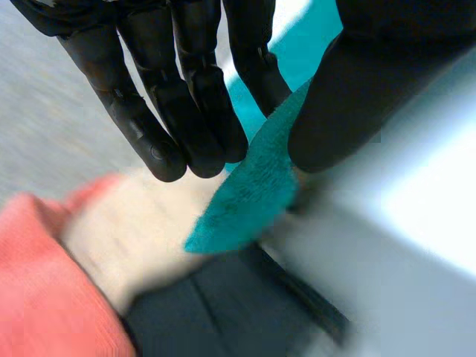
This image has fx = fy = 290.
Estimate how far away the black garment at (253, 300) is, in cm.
20.5
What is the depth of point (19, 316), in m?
0.202
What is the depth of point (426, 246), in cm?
17.0
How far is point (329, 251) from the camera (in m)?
0.212
